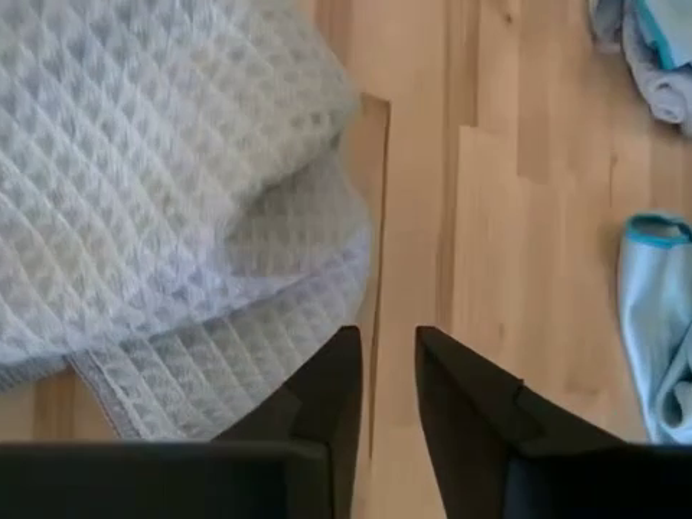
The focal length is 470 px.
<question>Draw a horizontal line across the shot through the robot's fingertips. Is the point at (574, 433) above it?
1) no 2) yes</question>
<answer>1)</answer>
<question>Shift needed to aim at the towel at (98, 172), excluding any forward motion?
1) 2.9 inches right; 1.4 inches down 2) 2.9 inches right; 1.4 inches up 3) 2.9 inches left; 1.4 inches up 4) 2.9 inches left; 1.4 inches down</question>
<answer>3)</answer>
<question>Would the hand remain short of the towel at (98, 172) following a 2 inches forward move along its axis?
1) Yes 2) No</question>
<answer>2)</answer>
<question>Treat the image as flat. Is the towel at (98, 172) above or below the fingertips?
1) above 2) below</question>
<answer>1)</answer>
